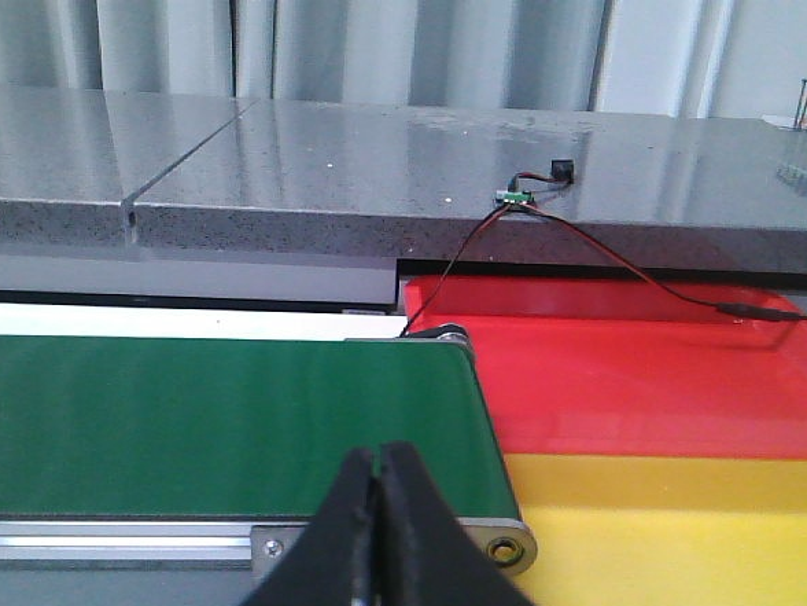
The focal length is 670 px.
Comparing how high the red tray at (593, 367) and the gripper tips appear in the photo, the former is higher.
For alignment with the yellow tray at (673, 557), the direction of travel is right.
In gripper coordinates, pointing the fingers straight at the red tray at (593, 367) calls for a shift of 16 cm right and 15 cm down.
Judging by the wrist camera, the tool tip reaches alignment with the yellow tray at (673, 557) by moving down.
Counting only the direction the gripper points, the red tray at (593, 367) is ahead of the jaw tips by 38 cm.
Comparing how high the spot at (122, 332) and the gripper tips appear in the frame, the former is higher.
